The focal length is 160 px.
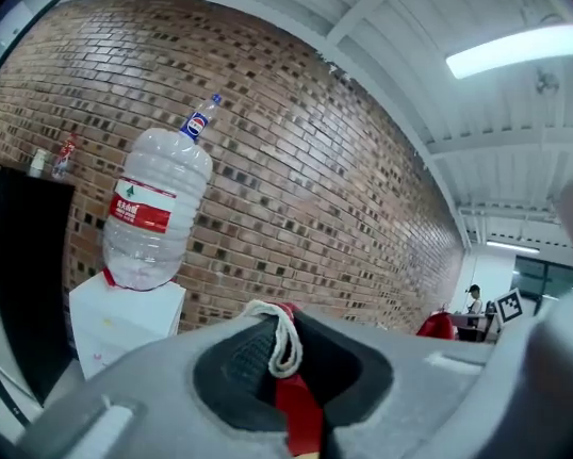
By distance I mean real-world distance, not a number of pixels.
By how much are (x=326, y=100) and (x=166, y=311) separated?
1314mm

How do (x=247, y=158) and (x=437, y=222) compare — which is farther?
(x=437, y=222)

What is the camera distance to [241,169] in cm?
71.3

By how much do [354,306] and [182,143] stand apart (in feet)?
4.487

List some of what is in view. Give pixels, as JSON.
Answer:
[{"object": "white cord", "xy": [283, 344]}]

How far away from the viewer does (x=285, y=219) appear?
2.702ft

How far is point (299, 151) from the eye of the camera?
81.9 centimetres

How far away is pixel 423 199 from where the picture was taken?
1421mm

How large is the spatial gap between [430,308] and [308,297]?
2663 mm

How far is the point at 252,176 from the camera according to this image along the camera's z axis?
0.737m

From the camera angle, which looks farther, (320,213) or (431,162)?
(431,162)

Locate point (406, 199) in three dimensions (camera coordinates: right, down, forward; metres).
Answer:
(1.092, -0.280, 1.266)

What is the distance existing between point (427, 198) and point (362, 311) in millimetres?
1449

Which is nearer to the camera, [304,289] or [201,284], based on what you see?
[201,284]

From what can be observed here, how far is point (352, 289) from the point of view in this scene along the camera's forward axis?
1.075m

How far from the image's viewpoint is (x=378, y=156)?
1.066 meters

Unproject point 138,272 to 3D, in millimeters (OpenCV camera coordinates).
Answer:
(-406, 114, 345)

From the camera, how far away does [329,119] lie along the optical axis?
2.868 ft
